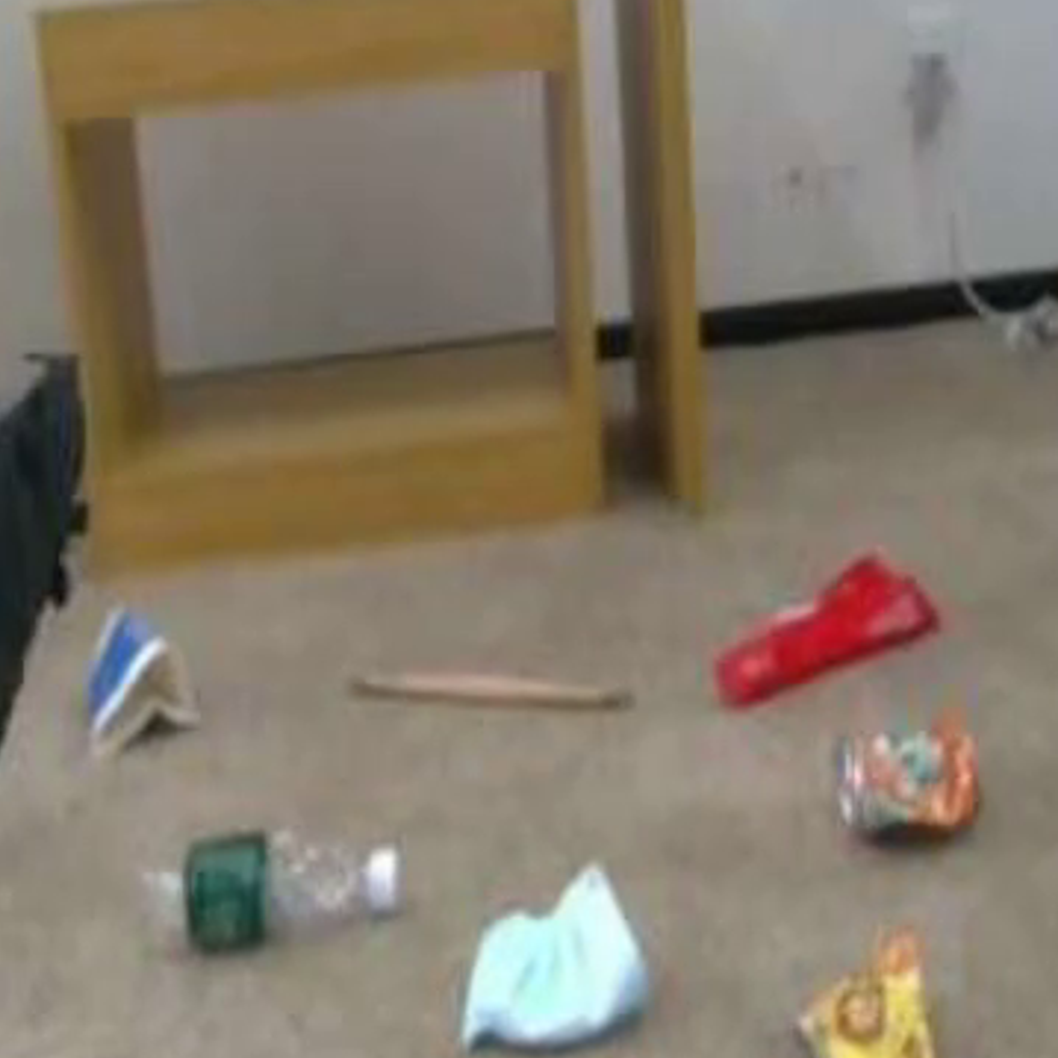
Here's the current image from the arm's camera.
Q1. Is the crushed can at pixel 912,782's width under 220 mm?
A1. yes

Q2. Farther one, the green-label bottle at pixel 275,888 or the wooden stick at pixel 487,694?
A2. wooden stick

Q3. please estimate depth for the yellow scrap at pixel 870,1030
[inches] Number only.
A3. 32.4

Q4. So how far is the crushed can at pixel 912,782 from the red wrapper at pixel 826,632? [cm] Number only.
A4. 25.0

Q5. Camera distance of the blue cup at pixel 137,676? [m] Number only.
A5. 1.248

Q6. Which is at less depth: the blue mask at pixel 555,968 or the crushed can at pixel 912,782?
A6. blue mask

